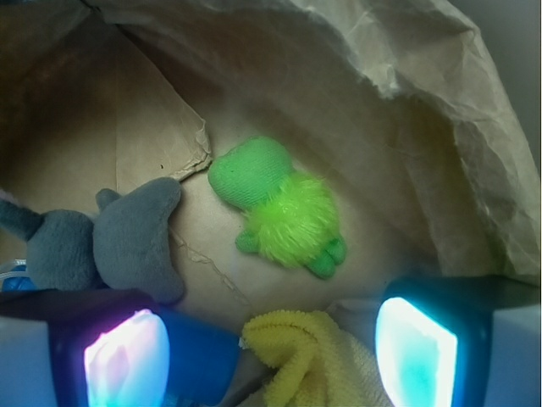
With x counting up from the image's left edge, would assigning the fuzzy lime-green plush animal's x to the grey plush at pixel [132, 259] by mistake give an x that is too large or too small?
Too large
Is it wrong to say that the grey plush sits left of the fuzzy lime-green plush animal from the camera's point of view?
No
